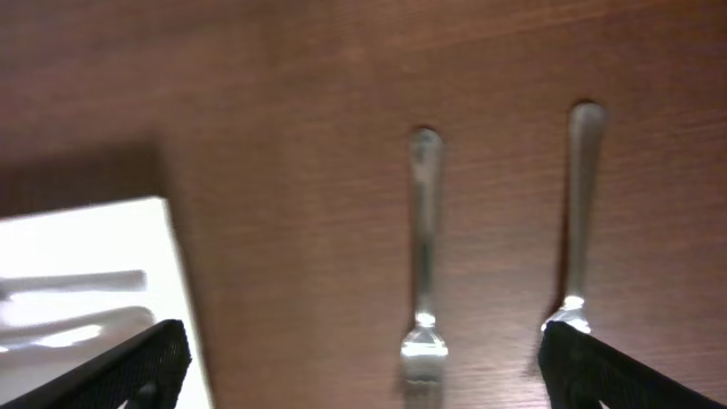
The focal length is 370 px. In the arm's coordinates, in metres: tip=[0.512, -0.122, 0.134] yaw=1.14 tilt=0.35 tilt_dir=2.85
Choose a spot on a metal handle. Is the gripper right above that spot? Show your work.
Metal handle: at (427, 147)
Where the gripper would land: (372, 241)
Error right in the picture ≈ 0.033 m
Error up in the picture ≈ 0.059 m
Picture right, in the arm's axes = (cos(yaw), sin(yaw)) = (cos(1.14), sin(1.14)) = (0.418, 0.909)
Picture up, in the arm's axes = (-sin(yaw), cos(yaw)) = (-0.909, 0.418)
Move = error right · picture right + error up · picture up = 0.033 · (0.418, 0.909) + 0.059 · (-0.909, 0.418) = (-0.040, 0.055) m
New position = tip + move = (0.512, -0.122) + (-0.040, 0.055) = (0.472, -0.067) m
Distance to move = √((-0.040)² + 0.055²) = 0.068 m
Lined up (within 0.02 m)? 0.068 ≥ 0.02, so no
